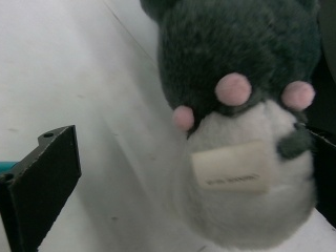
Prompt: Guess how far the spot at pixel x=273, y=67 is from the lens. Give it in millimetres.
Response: about 74 millimetres

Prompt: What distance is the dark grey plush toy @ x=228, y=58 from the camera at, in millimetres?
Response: about 72 millimetres

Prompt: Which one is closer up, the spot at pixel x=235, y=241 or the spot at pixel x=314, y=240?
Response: the spot at pixel x=235, y=241

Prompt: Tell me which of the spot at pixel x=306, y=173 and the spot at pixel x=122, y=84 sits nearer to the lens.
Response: the spot at pixel x=306, y=173

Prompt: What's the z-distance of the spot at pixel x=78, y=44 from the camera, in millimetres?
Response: about 124 millimetres

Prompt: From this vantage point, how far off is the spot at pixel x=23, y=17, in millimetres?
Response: about 125 millimetres

